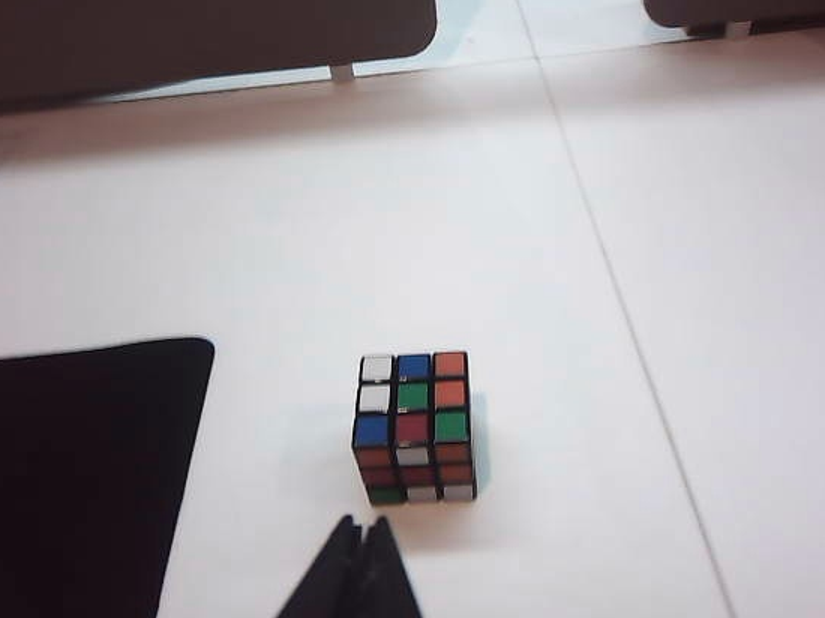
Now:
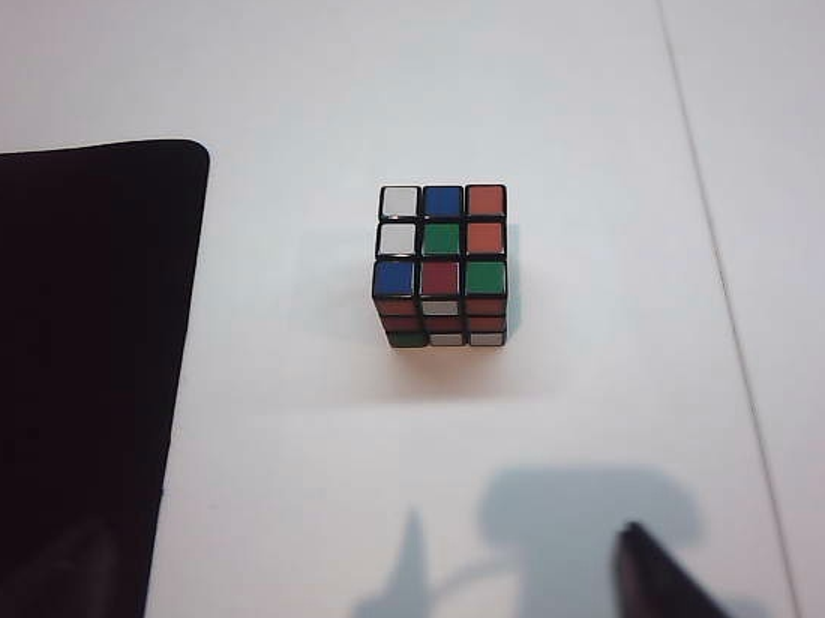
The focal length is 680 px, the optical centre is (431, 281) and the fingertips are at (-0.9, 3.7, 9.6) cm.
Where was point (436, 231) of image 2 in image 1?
[408, 390]
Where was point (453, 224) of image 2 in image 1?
[423, 384]
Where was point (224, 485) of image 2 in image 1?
out of view
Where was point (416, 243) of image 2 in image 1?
[390, 401]
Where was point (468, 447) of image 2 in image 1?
[445, 598]
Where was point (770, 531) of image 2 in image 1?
out of view
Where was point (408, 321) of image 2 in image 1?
[385, 474]
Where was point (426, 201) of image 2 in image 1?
[399, 367]
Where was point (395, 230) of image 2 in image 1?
[372, 391]
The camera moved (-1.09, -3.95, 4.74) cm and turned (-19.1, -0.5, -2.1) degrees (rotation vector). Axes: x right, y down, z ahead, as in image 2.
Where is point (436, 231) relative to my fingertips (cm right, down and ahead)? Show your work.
Match in image 1: (408, 390)
Lens distortion: small
Corrected for the turn = (408, 390) rotated by (19.1, 0.5, 2.1) degrees = (414, 160)
Disparity in y = 160 - 231 = -71 px
Pixels from centre = 160 - 281 = -121 px
Depth = (focal length * move down - pixels from centre * move ahead) / disparity = (680 * (-3.95) - (-121) * 4.74) / (-71) = (-2686 - (-573.54)) / (-71) = -2112.46 / (-71) = 29.8 cm
Right of the camera = (x - centre x) * depth / focal length = (436 - 431) * 29.8 / 680 = 0.2 cm
Down from the camera = (y - centre y) * depth / focal length = (231 - 281) * 29.8 / 680 = -2.2 cm
From the fingertips = (right, down, depth) - fingertips = (0.2, -2.2, 29.8) - (-0.9, 3.7, 9.6) = (1.1, -5.9, 20.2) cm
Between the fingers? no
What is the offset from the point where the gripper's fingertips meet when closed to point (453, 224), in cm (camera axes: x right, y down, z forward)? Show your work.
Match in image 1: (423, 384)
Lens distortion: small
Corrected for the turn = (423, 384) rotated by (19.1, 0.5, 2.1) degrees = (429, 155)
Disparity in y = 155 - 224 = -69 px
Pixels from centre = 155 - 281 = -126 px
Depth = (focal length * move down - pixels from centre * move ahead) / disparity = (680 * (-3.95) - (-126) * 4.74) / (-69) = (-2686 - (-597.24)) / (-69) = -2088.76 / (-69) = 30.3 cm
Right of the camera = (x - centre x) * depth / focal length = (453 - 431) * 30.3 / 680 = 1.0 cm
Down from the camera = (y - centre y) * depth / focal length = (224 - 281) * 30.3 / 680 = -2.5 cm
From the fingertips = (right, down, depth) - fingertips = (1.0, -2.5, 30.3) - (-0.9, 3.7, 9.6) = (1.9, -6.2, 20.7) cm
Between the fingers? no
